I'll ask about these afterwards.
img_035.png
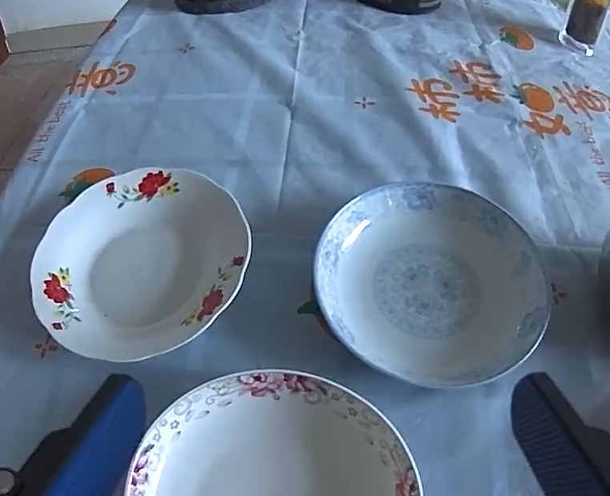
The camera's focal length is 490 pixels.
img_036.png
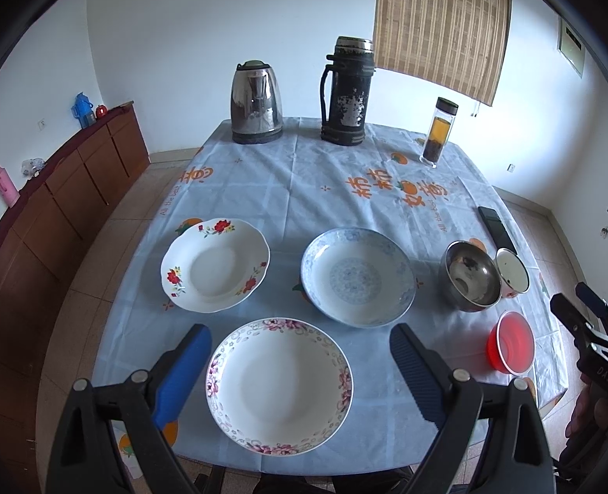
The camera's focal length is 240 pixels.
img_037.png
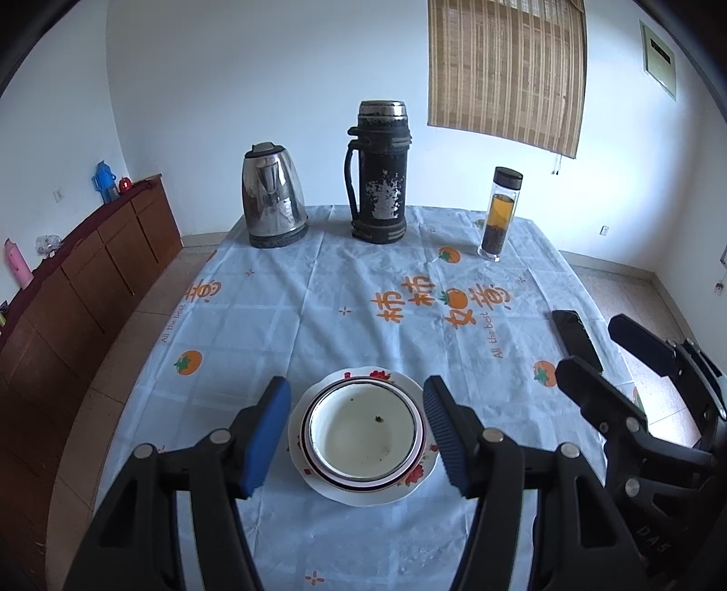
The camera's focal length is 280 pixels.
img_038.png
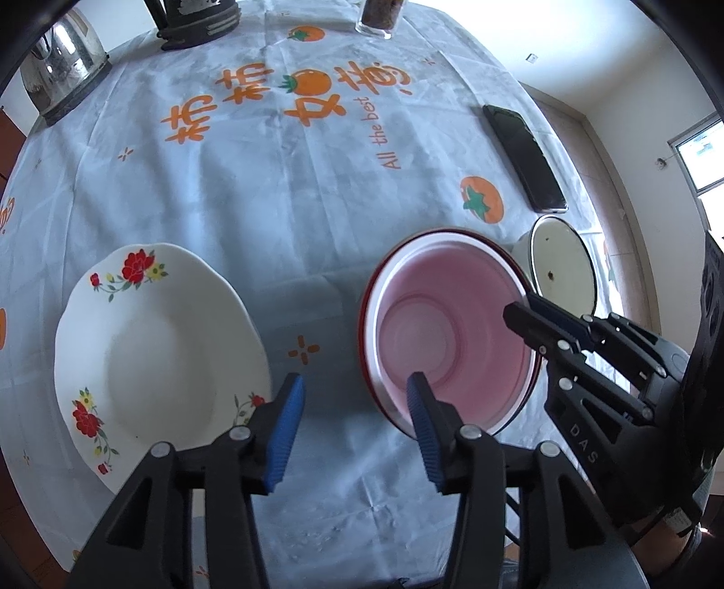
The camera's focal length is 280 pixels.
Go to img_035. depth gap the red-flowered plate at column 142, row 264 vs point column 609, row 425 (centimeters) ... 8.5
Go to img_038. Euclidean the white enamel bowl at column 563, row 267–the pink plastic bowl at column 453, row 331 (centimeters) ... 16.6
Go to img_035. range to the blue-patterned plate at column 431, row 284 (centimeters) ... 36.5
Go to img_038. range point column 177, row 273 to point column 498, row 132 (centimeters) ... 36.2
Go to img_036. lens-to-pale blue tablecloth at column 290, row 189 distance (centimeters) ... 50.3
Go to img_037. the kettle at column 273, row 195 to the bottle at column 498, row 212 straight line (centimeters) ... 50.8
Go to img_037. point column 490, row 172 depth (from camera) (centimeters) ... 161.9
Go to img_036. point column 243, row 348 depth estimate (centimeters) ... 27.9
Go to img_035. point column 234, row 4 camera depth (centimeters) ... 63.0
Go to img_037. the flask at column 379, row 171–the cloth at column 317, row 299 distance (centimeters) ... 29.4
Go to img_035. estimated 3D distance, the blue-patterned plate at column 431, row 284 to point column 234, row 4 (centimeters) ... 49.8
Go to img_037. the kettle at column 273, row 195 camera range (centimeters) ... 58.1
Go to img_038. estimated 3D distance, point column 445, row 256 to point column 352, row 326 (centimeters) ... 8.1
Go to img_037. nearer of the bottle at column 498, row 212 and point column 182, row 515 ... point column 182, row 515
